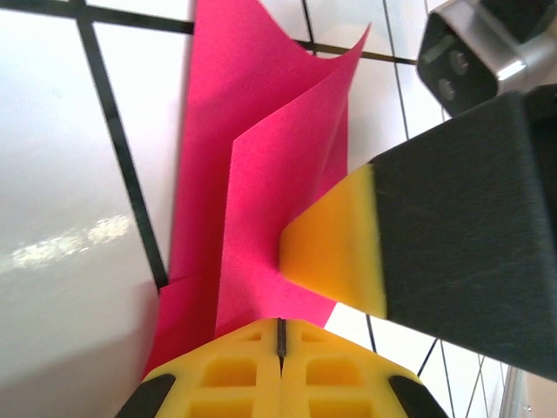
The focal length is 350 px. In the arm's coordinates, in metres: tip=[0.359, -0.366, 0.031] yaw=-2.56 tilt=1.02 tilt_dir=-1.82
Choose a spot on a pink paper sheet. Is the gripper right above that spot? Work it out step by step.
Pink paper sheet: at (246, 165)
Spot straight below the gripper: (282, 336)
Gap right in the picture ≈ -0.005 m
Gap up in the picture ≈ 0.049 m
Picture right, in the arm's axes = (cos(yaw), sin(yaw)) = (cos(-2.56), sin(-2.56)) = (-0.836, -0.549)
Picture up, in the arm's axes = (-sin(yaw), cos(yaw)) = (0.549, -0.836)
Move = gap right * picture right + gap up * picture up = -0.005 * (-0.836, -0.549) + 0.049 * (0.549, -0.836) = (0.031, -0.038) m
Target = tip + move = (0.359, -0.366) + (0.031, -0.038) = (0.390, -0.404) m
Distance to move = sqrt(0.031^2 + (-0.038)^2) = 0.049 m
Lined up (within 0.02 m)? 0.049 >= 0.02, so no
